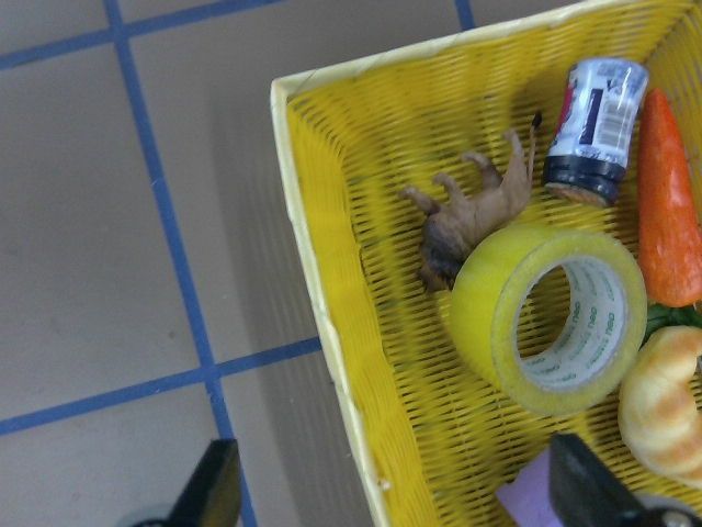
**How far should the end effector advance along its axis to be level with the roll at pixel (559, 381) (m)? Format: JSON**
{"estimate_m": 0.152}

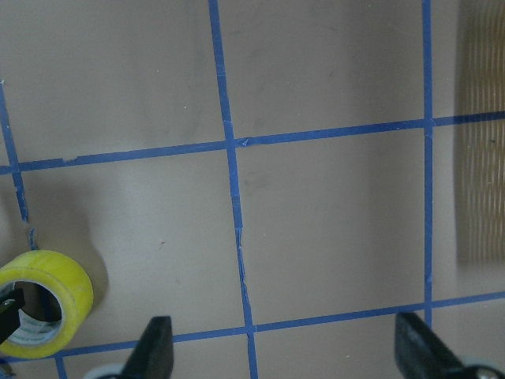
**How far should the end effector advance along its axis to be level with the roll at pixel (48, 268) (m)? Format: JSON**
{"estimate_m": 0.230}

